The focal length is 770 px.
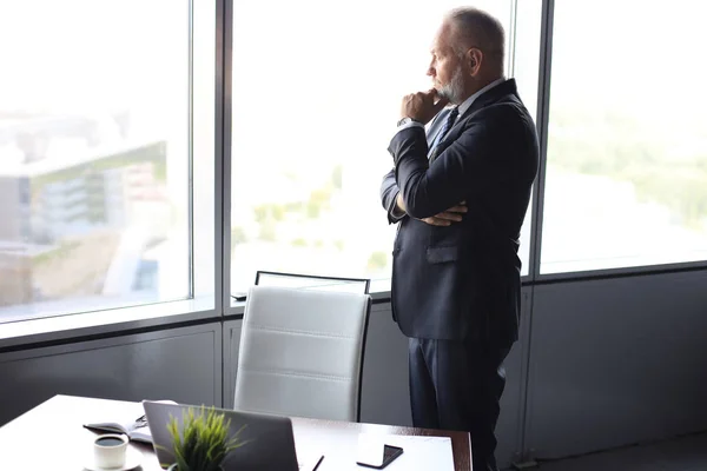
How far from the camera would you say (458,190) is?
2.27 m

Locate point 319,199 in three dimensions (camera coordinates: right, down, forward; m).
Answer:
(-0.14, -0.15, 3.18)

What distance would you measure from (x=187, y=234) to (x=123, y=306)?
1.16 feet

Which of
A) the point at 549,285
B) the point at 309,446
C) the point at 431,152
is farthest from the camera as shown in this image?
the point at 549,285

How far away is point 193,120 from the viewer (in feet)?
9.24

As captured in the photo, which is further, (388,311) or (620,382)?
(620,382)

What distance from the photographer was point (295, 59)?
3008 mm

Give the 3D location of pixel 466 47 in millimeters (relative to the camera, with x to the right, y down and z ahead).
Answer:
(356, -595, 2422)

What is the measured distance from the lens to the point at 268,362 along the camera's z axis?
241 cm

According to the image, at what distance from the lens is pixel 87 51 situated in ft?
8.56

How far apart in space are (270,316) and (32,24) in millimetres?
1233

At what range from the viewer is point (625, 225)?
3.88 meters

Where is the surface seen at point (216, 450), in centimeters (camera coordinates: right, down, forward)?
(-25, 38, 137)

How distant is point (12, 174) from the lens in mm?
2512

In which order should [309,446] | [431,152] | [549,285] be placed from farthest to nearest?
[549,285]
[431,152]
[309,446]

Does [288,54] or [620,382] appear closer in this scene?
[288,54]

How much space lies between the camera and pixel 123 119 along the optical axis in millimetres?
2715

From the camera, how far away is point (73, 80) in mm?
2596

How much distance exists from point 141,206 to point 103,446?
4.26ft

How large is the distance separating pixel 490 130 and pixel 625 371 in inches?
79.8

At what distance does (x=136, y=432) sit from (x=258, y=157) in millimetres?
1408

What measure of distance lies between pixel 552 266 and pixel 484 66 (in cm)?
147
